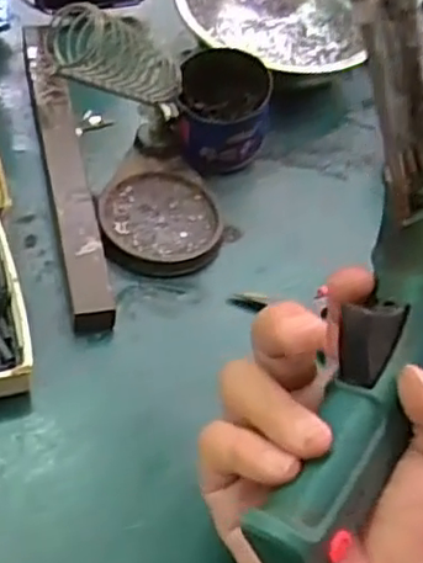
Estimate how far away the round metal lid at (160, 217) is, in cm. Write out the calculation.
Edge pixels: (99, 223), (222, 223)
Actual span ≈ 6.5 cm
Span in the image = 222 - 99 = 123 px
Focal length ≈ 780 px
Depth = focal length · actual span / span in the image = 780 · 6.5 / 123 = 41.2 cm
